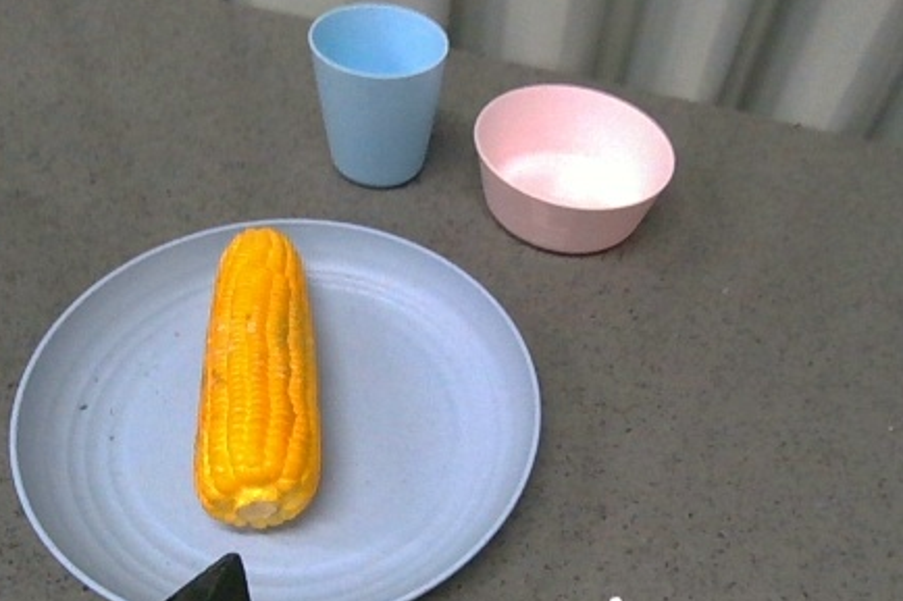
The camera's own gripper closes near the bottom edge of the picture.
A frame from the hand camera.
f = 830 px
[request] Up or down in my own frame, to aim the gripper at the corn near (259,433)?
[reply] In the gripper's own frame, the vertical direction toward the corn near (259,433) is down.
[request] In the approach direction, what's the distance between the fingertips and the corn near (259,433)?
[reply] Close to 19.6 cm.
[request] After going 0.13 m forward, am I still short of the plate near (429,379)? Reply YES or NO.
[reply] YES
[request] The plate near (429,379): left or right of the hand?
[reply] Left, that's it.
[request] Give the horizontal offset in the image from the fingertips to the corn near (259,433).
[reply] 10.5 cm left.
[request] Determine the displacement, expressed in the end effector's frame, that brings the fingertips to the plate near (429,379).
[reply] Move 4.7 cm left, 13.0 cm down and 27.9 cm forward.
